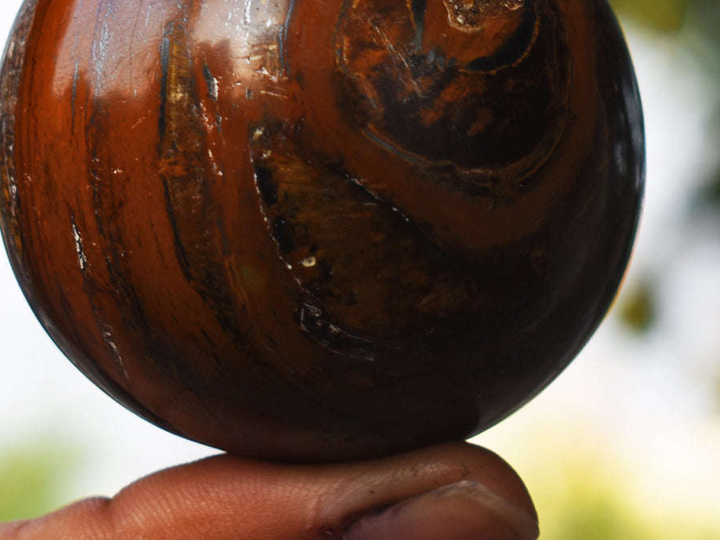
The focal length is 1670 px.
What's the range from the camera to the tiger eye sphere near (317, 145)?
The tiger eye sphere near (317, 145) sits about 148mm away.
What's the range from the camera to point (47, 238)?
Point (47, 238) sits about 158mm away.
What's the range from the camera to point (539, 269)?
Point (539, 269) sits about 155mm away.
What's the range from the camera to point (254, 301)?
Point (254, 301) sits about 150mm away.
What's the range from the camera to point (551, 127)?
Point (551, 127) sits about 154mm away.
